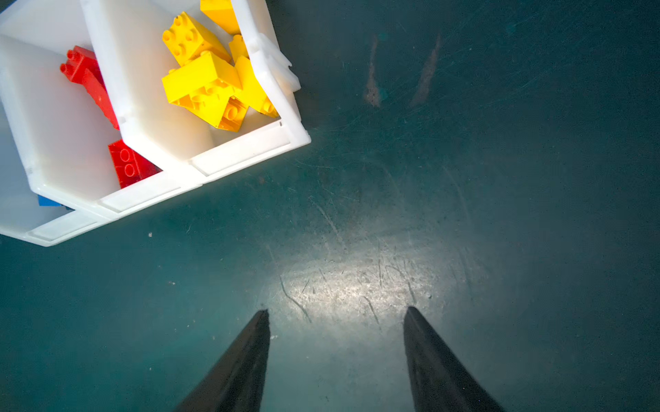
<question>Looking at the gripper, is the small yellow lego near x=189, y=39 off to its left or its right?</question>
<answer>Left</answer>
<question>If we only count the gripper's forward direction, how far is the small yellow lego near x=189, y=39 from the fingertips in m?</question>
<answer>0.171 m</answer>
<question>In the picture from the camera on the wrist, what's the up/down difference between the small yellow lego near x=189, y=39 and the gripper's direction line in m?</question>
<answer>Up: 0.109 m</answer>
